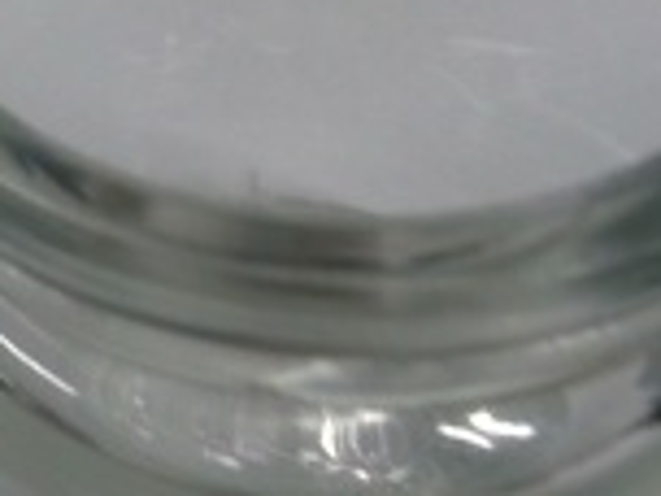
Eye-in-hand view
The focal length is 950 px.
camera range to point (2,432) ... 12.6 centimeters
point (310,97) distance from lens ... 17.6 centimeters
more remote of point (319,154) and point (67,459) ... point (319,154)
line length point (189,102) to point (319,154) ... 2.7 centimeters
straight-line distance point (310,97) to point (628,89) ... 5.6 centimeters
